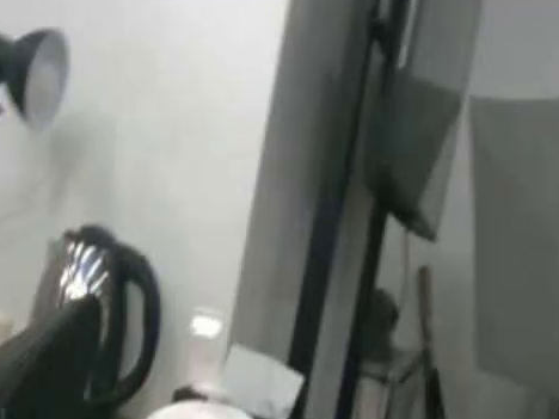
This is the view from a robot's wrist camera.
point (157, 236) distance to camera = 102.0 centimetres
point (523, 197) camera distance = 181.7 centimetres
point (516, 69) range from camera = 315.6 centimetres
point (7, 75) depth value = 86.7 centimetres
true distance point (7, 75) to point (90, 178) = 23.7 centimetres
viewer distance to point (253, 116) = 97.4 centimetres
